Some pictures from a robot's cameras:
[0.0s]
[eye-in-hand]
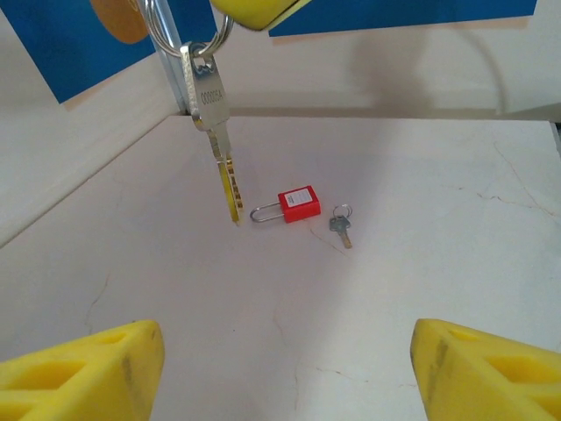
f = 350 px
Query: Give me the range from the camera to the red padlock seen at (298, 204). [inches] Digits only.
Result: 16.5
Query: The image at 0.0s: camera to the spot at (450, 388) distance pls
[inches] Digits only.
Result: 2.9
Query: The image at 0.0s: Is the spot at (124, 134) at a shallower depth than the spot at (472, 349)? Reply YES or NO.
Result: NO
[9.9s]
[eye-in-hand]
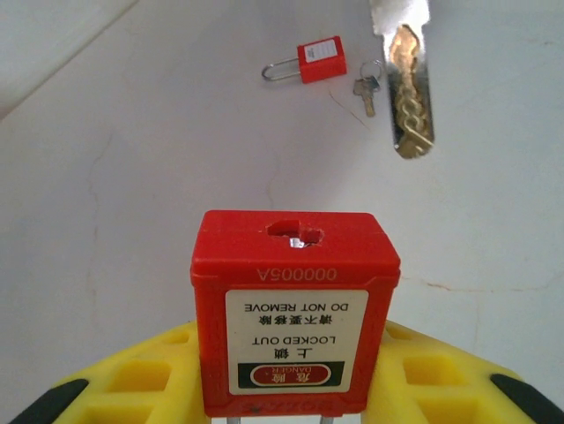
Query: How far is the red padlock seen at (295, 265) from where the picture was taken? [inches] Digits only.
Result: 2.4
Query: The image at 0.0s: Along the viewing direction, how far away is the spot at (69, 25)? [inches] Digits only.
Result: 21.9
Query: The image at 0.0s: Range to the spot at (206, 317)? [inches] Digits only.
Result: 13.4
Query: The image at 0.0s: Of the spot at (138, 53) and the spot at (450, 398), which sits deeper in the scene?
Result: spot at (138, 53)
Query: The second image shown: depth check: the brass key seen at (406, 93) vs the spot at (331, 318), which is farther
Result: brass key seen at (406, 93)
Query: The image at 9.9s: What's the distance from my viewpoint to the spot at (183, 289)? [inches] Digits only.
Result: 10.3
